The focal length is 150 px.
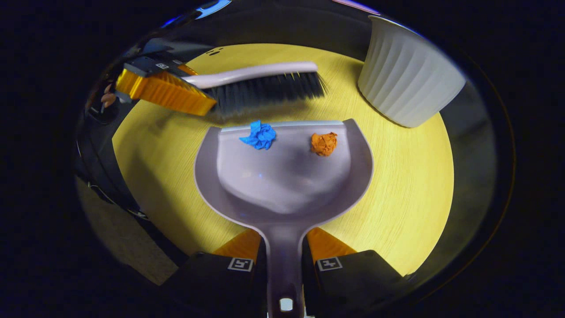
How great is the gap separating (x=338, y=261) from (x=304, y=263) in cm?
2.3

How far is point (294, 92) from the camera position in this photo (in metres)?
0.151

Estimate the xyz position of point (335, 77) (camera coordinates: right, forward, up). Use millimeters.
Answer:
(119, 252, 221)

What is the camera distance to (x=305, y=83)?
147 mm

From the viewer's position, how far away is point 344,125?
18.7 cm

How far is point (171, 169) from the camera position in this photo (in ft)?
0.636

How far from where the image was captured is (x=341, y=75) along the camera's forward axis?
25.5 centimetres

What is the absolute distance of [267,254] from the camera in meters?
0.084

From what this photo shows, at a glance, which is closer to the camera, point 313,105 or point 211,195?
point 211,195

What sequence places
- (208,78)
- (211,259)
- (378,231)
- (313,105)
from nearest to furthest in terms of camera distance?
(211,259)
(208,78)
(378,231)
(313,105)

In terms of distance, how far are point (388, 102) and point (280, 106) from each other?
193 millimetres

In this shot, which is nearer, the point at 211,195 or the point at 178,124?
the point at 211,195

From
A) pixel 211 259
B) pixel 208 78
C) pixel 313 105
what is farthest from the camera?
pixel 313 105

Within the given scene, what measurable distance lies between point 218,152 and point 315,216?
163 millimetres

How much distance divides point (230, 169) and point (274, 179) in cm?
6.3

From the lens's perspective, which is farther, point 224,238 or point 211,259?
point 224,238

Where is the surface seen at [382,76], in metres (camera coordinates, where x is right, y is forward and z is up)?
(0.160, 0.141, 0.157)

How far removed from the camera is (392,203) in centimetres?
15.5

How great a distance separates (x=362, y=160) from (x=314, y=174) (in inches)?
2.56

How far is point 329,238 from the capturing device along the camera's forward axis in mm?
101

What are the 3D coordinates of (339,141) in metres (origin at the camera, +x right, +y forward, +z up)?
(0.079, 0.186, 0.034)

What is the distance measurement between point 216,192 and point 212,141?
0.083 meters

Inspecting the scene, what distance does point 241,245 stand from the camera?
9.2 centimetres
